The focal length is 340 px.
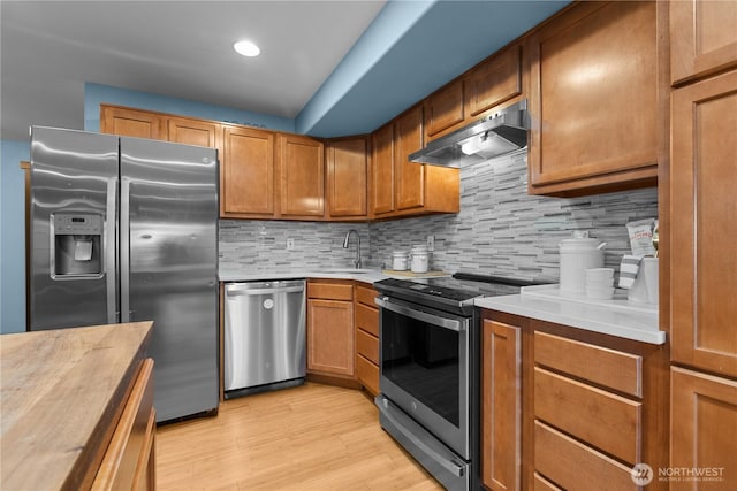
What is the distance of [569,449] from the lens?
1150 mm

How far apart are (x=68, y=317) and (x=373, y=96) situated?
2.31m

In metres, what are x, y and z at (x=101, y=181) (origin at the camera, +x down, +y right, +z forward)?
(-0.38, -1.56, 2.01)

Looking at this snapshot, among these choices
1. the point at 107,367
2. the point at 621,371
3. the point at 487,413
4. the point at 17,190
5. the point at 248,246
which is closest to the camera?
the point at 107,367

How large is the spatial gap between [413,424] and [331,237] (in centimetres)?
214

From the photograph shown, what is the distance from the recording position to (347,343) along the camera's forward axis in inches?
106

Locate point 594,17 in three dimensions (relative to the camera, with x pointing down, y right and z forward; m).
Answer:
(-0.94, 0.93, 1.41)

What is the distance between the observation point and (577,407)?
1.13 meters

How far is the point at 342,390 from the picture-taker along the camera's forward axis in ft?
8.99

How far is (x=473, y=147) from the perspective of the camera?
197cm

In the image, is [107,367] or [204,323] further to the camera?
[204,323]

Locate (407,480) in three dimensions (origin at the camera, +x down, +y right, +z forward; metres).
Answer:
(1.16, 0.19, 1.69)

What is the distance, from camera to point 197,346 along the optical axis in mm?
2285

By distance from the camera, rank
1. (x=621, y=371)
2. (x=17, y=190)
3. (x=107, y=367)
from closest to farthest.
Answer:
(x=107, y=367) → (x=621, y=371) → (x=17, y=190)

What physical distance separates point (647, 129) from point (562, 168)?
332mm

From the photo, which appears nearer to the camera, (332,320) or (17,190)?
(332,320)

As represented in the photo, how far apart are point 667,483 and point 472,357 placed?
0.69 m

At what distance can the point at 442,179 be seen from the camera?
2.51m

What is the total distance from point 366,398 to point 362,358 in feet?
1.02

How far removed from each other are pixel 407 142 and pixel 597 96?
142cm

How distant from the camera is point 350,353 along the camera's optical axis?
269 cm

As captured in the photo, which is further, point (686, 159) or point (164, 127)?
point (164, 127)

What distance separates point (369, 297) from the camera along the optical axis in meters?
2.49
